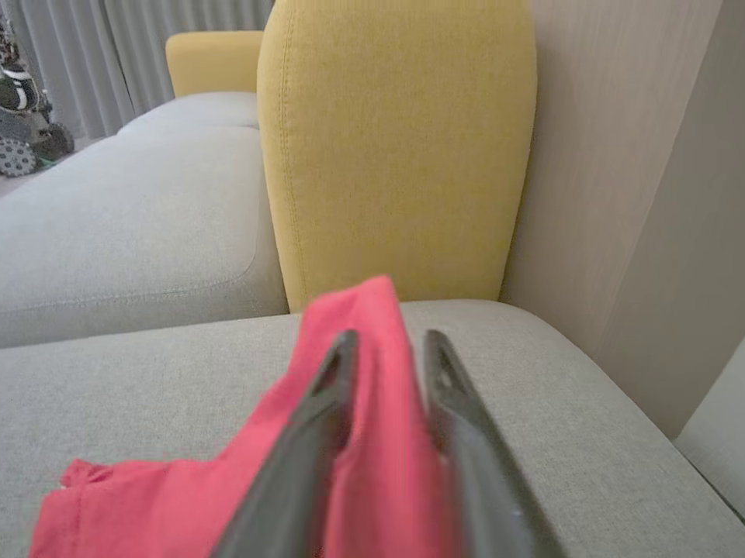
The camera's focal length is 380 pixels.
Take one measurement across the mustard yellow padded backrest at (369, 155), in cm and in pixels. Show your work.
True span ~ 29.9 cm
Opposite edges: (264, 155), (528, 155)
Span in the image = 528 - 264 = 264 px
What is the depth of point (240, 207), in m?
0.702
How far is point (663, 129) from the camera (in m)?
0.299
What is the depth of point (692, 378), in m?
0.467
